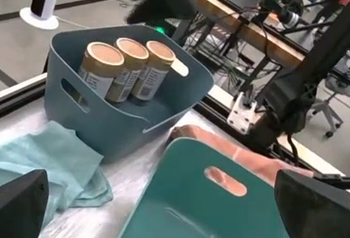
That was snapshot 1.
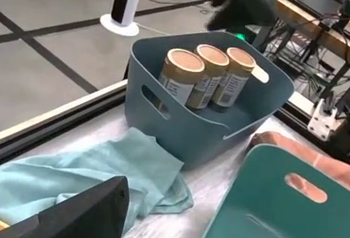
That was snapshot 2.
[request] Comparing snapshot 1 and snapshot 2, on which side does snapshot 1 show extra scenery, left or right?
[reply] right
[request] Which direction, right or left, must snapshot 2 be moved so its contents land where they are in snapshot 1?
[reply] left
